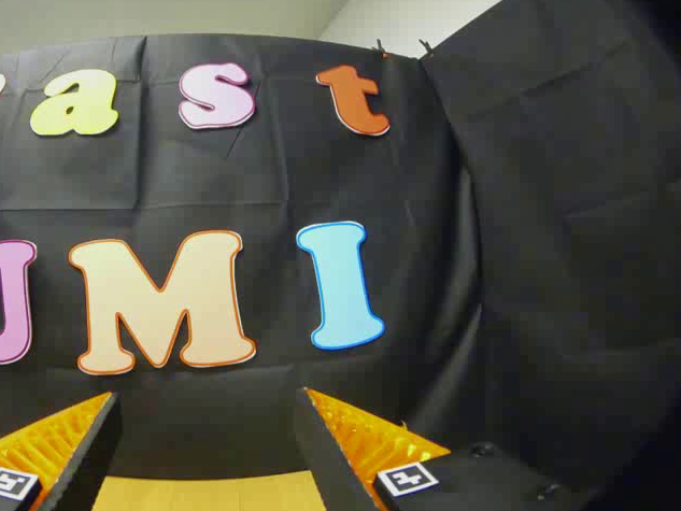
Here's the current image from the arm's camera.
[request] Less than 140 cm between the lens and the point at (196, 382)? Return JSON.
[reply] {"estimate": true}
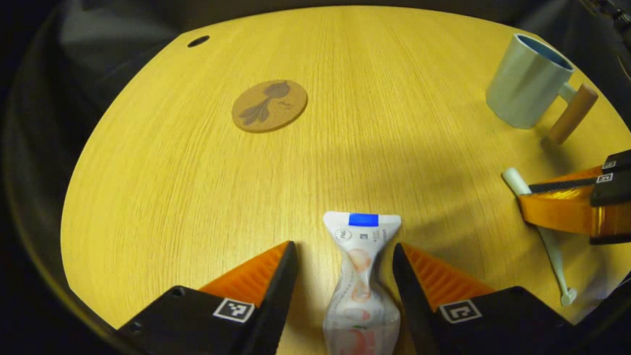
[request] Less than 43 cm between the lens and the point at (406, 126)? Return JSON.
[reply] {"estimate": true}
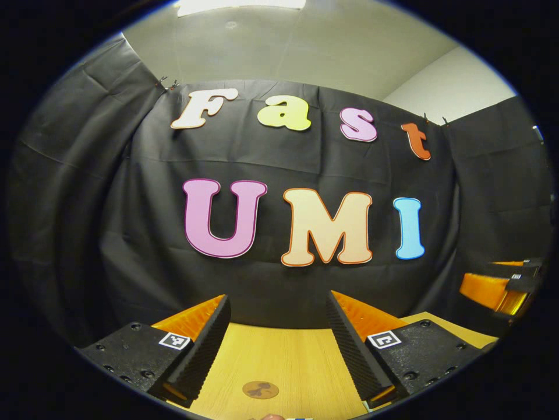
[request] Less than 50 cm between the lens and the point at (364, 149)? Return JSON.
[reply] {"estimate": false}
